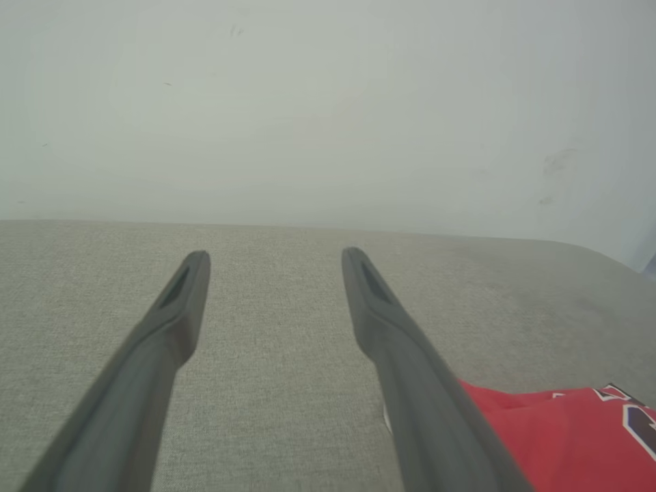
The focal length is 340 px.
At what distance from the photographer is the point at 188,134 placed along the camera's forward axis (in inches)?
22.36

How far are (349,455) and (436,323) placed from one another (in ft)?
0.542

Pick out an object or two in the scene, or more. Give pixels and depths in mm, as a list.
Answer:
- garment (573, 444): 209 mm

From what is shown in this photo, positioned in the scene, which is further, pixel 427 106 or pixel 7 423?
pixel 427 106

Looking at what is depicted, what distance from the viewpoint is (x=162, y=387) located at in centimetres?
6.7

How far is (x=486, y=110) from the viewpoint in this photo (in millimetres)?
695

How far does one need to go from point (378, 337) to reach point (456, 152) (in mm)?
730

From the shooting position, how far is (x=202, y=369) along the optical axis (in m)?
0.240

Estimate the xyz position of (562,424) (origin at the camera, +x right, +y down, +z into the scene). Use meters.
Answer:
(0.144, 0.110, 0.218)

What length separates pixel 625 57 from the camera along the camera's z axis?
0.716 meters

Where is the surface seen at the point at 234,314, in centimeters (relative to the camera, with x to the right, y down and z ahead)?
(-8.4, 6.1, 29.5)

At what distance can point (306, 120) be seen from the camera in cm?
61.0

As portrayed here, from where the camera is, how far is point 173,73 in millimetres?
515

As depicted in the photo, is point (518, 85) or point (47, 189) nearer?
point (47, 189)

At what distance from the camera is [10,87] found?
45.7 cm

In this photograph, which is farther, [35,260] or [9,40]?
[9,40]

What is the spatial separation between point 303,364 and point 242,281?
0.382 ft

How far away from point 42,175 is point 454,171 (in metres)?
0.808
